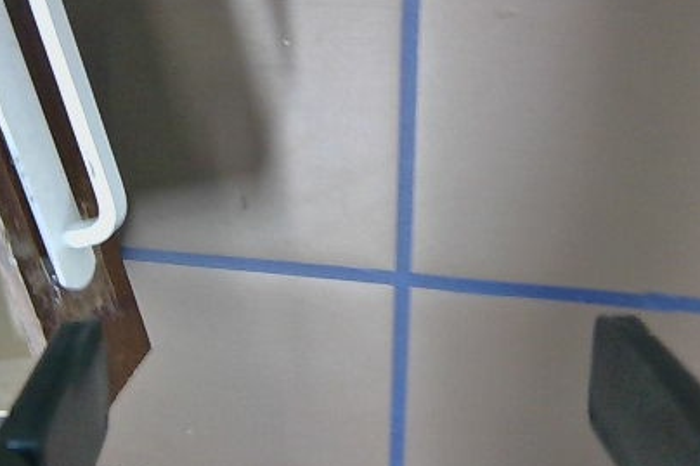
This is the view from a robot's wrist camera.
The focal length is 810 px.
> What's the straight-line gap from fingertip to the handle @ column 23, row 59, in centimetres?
20.7 cm in a straight line.
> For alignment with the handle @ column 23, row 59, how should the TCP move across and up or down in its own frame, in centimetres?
Go 11.9 cm left and 3.7 cm up.
